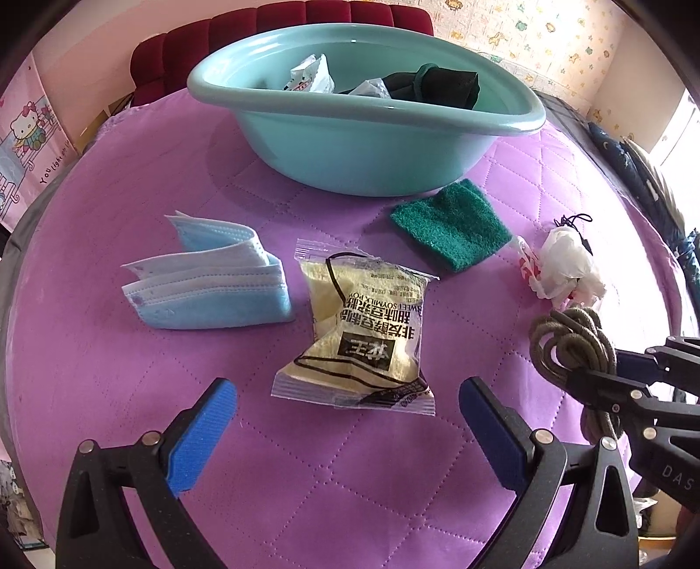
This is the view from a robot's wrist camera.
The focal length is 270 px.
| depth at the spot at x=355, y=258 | 0.13 meters |
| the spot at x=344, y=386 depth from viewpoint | 0.12 meters |
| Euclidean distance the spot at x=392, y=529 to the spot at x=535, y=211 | 0.27 meters |
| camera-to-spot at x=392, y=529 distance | 0.11 meters |
